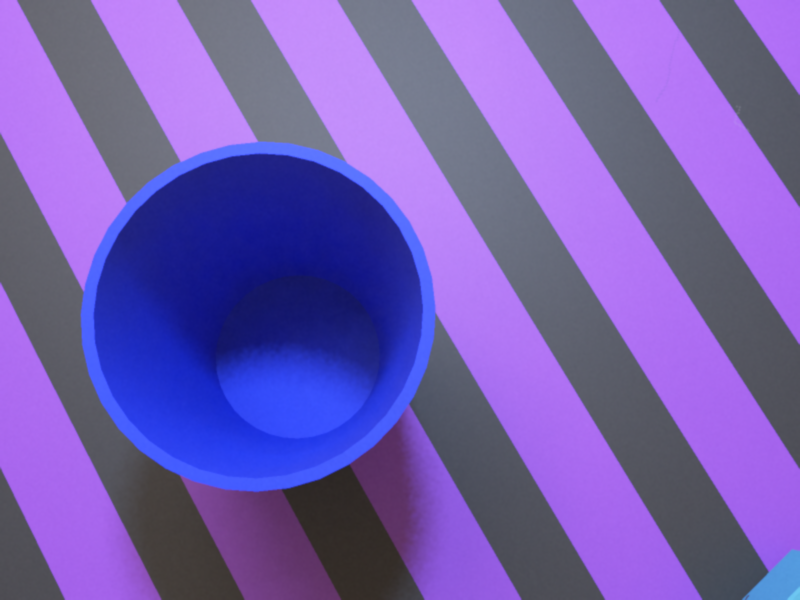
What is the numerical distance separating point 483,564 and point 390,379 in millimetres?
79

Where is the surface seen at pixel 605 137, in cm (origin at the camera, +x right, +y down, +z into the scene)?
(7.2, -5.7, 33.4)

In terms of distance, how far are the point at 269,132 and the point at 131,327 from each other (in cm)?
10.8

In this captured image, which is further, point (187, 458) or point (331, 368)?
point (331, 368)

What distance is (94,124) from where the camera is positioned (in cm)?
33.6

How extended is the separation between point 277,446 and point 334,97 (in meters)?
0.126

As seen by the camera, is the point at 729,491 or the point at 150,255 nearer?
the point at 150,255

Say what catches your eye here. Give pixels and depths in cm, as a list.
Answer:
- cup (258, 316): 31.9 cm

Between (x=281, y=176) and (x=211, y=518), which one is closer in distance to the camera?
(x=281, y=176)

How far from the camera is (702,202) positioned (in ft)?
1.082

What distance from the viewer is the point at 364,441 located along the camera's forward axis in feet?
0.744

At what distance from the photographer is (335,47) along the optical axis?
1.119 ft

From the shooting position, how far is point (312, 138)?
1.099ft

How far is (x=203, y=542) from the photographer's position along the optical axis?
0.310 metres

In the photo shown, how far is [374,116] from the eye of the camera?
336 millimetres

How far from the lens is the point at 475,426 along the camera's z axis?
31.6cm

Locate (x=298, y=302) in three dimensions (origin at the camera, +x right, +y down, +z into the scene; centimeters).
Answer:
(-3.4, 0.1, 32.0)

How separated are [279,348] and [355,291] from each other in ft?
0.104
